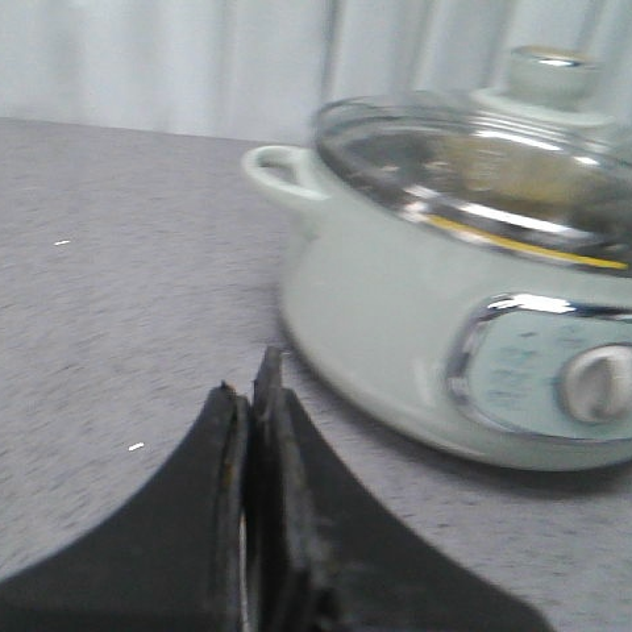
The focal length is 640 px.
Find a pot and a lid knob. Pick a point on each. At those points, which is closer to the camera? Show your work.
Pot: at (482, 275), depth ~ 27.9 cm
Lid knob: at (549, 78), depth ~ 32.7 cm
Depths: 27.9 < 32.7
Closer: pot
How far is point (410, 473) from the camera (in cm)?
33.6
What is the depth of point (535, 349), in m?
0.280
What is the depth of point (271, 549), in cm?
8.6
